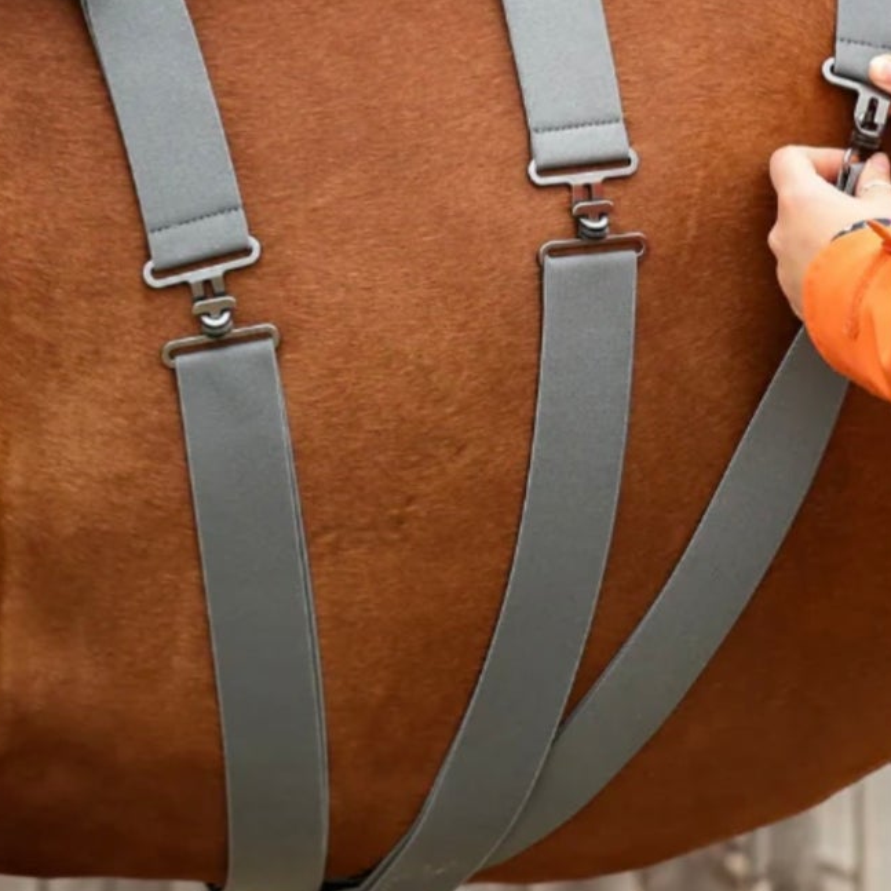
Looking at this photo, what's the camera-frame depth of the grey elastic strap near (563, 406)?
5.4 ft
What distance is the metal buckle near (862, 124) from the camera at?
5.5 ft
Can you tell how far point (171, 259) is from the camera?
5.2 ft
